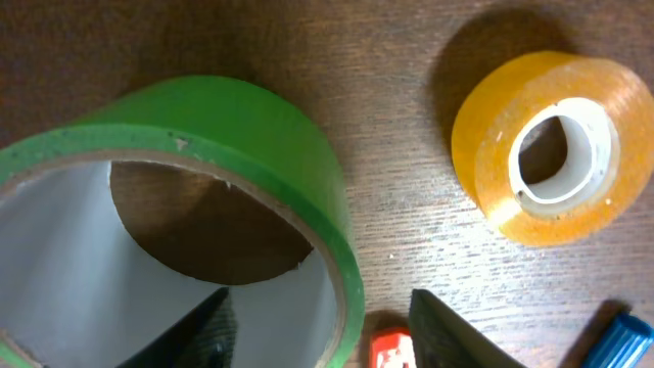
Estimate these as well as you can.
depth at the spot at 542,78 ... 0.084 m
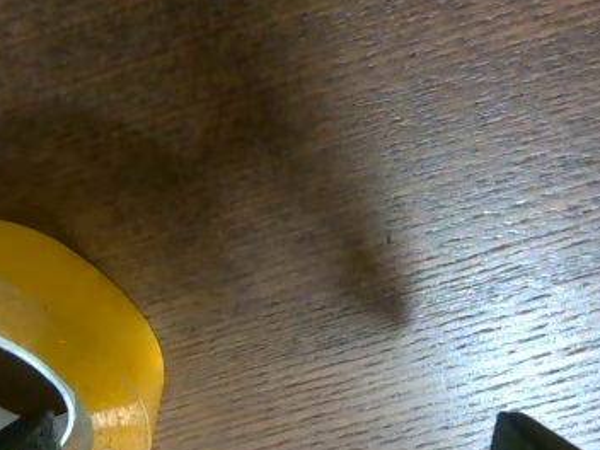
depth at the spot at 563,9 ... 0.094 m
